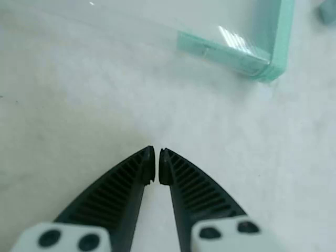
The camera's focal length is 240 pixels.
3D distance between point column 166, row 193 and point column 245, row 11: 165 millimeters.
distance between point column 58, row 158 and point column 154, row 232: 85 millimeters.
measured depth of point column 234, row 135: 192 millimeters.
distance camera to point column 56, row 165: 163 millimeters.
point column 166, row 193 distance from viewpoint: 172 millimeters.
